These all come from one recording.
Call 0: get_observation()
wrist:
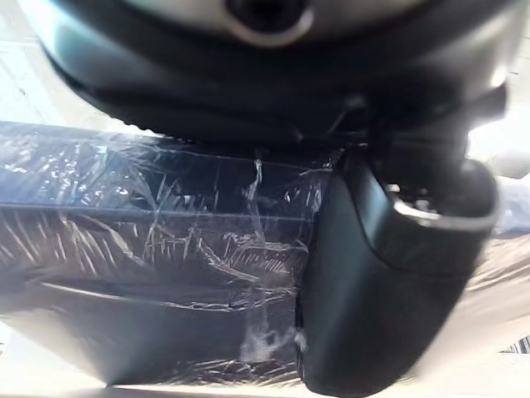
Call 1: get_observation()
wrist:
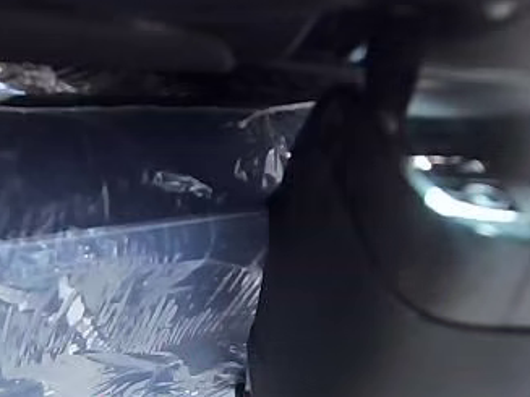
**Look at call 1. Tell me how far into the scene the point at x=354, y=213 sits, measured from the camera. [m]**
Approximately 0.065 meters

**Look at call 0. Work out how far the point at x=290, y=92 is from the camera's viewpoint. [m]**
Approximately 0.052 meters

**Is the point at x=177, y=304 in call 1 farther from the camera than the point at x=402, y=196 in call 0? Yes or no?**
Yes

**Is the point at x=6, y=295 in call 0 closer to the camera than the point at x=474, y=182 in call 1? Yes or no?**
No

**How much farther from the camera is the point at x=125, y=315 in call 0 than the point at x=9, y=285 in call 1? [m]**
0.029 meters

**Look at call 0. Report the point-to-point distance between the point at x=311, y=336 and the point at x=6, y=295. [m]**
Approximately 0.107 meters

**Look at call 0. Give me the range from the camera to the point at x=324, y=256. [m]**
Approximately 0.060 meters

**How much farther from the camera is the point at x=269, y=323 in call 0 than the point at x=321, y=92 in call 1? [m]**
0.023 meters

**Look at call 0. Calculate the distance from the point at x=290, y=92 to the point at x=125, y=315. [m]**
Approximately 0.103 meters

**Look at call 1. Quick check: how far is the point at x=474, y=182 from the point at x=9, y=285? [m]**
Approximately 0.067 meters

